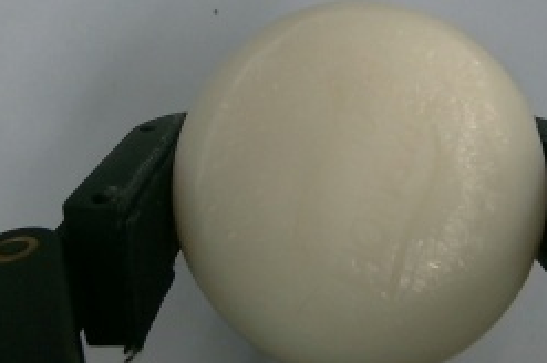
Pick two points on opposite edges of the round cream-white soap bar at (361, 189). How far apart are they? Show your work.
Physical size: about 5.9 cm
Edges: (229, 322), (492, 59)
Size in pixels = sqrt((492 - 229)^2 + (322 - 59)^2) = 372 px
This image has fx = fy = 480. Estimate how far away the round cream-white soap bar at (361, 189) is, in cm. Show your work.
Depth = focal length * physical size / size in pixels = 480 * 5.9 / 372 = 7.6 cm
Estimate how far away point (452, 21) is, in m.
0.154
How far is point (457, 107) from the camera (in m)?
0.075
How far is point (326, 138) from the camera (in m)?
0.074
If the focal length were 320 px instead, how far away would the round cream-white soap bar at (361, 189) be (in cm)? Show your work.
Depth = focal length * physical size / size in pixels = 320 * 5.9 / 372 = 5.1 cm
